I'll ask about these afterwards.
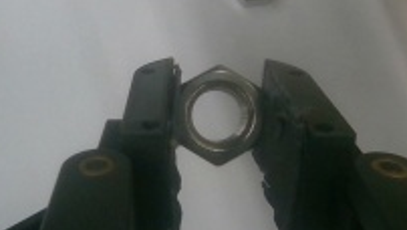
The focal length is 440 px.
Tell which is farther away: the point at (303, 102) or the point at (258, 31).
point at (258, 31)
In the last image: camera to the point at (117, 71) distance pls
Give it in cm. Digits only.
21.3
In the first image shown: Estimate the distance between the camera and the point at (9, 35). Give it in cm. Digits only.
21.2
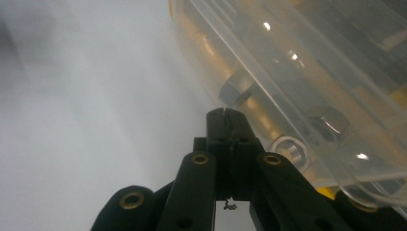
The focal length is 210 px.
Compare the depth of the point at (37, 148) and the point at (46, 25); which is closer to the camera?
point at (37, 148)
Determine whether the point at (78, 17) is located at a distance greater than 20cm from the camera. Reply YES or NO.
YES
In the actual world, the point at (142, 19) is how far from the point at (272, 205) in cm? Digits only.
32.0
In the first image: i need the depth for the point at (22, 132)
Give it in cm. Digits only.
21.1
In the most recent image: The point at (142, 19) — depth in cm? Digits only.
31.0
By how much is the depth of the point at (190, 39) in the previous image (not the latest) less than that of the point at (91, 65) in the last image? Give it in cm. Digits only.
5.6
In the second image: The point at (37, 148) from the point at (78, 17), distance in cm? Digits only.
19.6
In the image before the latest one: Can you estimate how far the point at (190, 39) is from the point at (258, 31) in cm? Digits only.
3.4
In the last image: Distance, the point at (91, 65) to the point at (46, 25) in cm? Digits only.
9.8
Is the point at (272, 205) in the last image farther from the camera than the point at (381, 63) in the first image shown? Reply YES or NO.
NO
